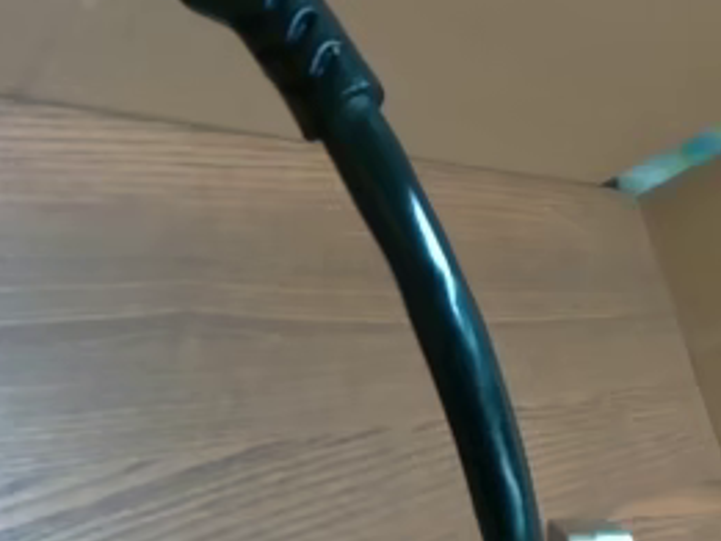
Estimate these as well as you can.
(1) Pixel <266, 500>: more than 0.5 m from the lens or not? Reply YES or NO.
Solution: YES
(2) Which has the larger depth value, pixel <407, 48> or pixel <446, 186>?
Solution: pixel <446, 186>
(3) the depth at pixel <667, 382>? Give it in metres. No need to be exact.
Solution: 1.01 m
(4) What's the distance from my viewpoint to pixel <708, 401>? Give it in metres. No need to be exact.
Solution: 1.04 m
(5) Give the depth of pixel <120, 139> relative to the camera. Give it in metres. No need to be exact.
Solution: 0.71 m
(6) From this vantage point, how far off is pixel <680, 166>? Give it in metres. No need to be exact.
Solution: 1.08 m
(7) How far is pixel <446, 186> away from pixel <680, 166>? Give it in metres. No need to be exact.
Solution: 0.36 m
